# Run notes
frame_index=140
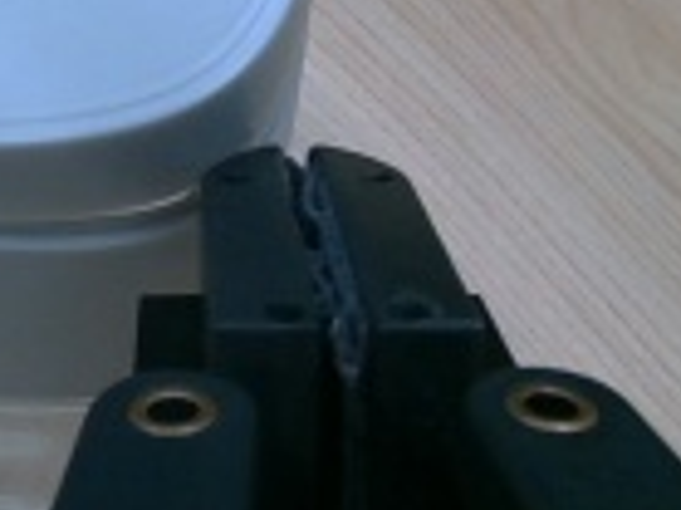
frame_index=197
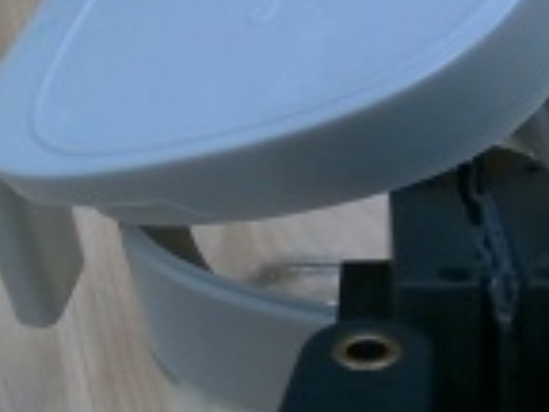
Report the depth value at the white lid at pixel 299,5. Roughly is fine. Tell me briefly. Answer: Depth: 97 mm.
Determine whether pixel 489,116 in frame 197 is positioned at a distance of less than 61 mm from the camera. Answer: No
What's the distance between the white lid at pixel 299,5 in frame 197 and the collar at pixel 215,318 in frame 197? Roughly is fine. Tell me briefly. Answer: About 38 mm apart.
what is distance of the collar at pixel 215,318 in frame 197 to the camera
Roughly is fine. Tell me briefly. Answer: Estimated at 101 mm.
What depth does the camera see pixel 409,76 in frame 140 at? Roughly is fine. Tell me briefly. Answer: Depth: 258 mm.
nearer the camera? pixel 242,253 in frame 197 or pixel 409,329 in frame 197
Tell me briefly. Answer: Pixel 409,329 in frame 197, it seems.
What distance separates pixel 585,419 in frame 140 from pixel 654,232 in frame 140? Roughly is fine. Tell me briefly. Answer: Approximately 182 mm.
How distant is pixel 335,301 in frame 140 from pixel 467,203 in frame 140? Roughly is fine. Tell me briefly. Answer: Close to 159 mm.
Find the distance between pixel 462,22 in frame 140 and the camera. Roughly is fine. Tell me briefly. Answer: Roughly 271 mm from the viewpoint.
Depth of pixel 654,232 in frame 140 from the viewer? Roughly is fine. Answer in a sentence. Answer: Pixel 654,232 in frame 140 sits about 245 mm away.
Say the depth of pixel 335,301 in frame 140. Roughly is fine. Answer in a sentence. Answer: That's 85 mm.
